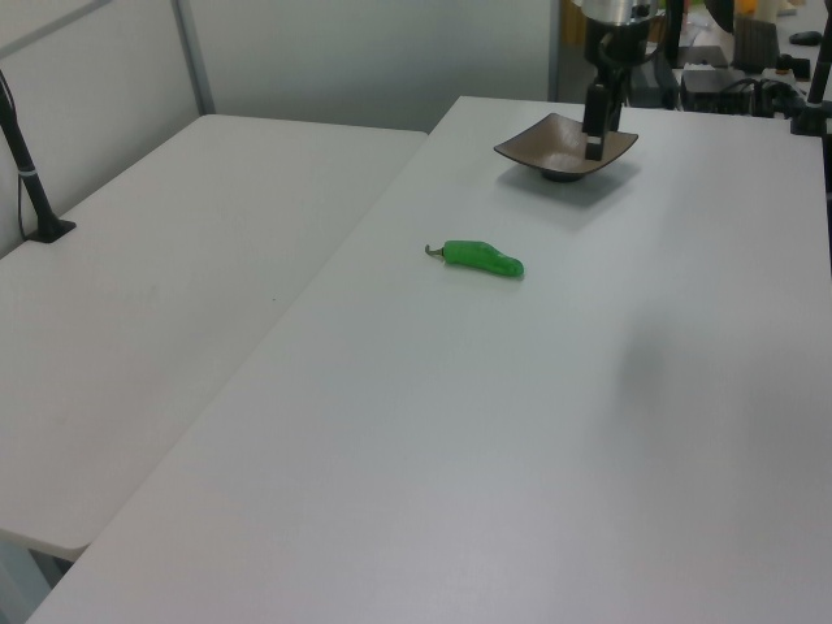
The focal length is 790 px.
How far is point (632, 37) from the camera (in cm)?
93.0
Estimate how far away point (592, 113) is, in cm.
95.9
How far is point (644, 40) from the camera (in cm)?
94.2
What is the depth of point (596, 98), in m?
0.948
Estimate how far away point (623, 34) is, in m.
0.925
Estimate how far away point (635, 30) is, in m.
0.932
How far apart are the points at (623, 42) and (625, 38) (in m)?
0.005
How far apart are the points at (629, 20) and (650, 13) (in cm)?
2.7
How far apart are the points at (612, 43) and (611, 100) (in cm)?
7.5
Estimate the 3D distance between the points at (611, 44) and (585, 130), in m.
0.102
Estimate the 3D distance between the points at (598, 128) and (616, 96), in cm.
5.0
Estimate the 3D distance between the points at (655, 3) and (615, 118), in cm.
18.5
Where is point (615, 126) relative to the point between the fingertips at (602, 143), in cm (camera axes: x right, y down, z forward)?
2.4, -2.8, 2.5
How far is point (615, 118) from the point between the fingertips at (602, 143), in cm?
4.7
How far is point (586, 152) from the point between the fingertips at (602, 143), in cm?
5.1
